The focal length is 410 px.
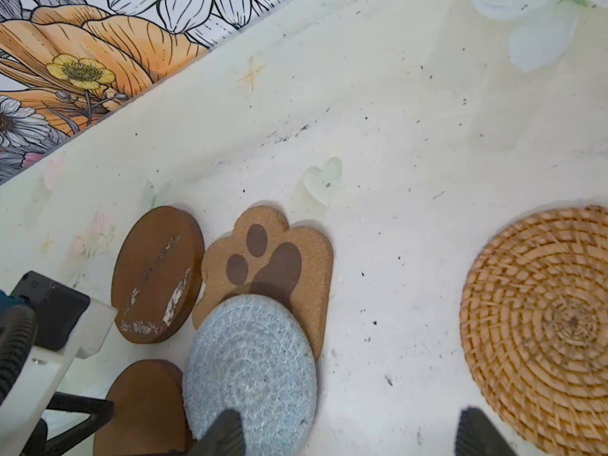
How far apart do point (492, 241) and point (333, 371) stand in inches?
4.73

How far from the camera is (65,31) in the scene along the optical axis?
0.42 m

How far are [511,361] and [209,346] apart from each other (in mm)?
200

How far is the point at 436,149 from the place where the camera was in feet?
0.80

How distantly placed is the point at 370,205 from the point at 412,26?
12.4 centimetres

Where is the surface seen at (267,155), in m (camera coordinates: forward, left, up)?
(0.332, 0.028, 0.055)

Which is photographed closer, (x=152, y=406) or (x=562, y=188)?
(x=562, y=188)

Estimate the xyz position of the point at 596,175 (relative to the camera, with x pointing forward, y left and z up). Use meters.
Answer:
(0.187, -0.147, 0.025)

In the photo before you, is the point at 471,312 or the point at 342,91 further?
the point at 342,91

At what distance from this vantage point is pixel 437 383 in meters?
0.22

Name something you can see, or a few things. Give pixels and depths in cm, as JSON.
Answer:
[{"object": "tan cork paw-print", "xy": [267, 253], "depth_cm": 30.1}, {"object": "grey-blue woven round", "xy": [251, 381], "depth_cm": 27.6}, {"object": "tan rattan round", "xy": [592, 342], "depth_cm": 17.5}]

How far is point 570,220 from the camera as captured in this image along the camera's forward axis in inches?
7.36

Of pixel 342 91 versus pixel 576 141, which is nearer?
pixel 576 141

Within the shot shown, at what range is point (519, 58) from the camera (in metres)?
0.22

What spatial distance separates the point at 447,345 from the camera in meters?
0.22

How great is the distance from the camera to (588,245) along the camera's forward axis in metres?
0.18

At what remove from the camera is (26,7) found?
39.6 centimetres

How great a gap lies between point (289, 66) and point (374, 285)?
192mm
